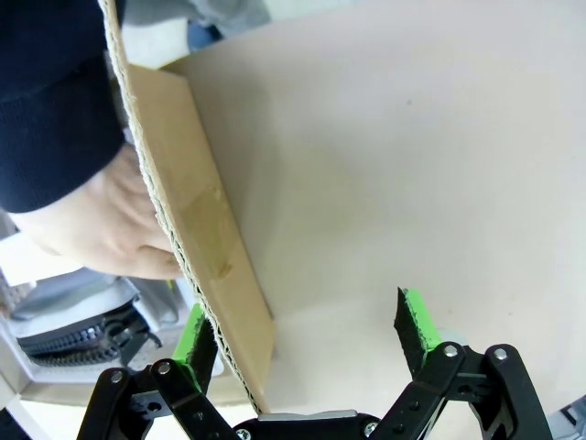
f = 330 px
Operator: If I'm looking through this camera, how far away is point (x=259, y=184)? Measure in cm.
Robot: Estimated at 28.0 centimeters.
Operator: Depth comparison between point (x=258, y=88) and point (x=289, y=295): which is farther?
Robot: I think point (x=289, y=295).
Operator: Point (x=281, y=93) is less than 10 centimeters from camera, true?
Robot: No
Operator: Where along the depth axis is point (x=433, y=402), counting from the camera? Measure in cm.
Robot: Depth: 7.7 centimeters.
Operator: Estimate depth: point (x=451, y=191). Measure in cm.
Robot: It's roughly 26.8 centimeters from the lens.
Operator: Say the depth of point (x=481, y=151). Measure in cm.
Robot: Somewhere near 25.5 centimeters.
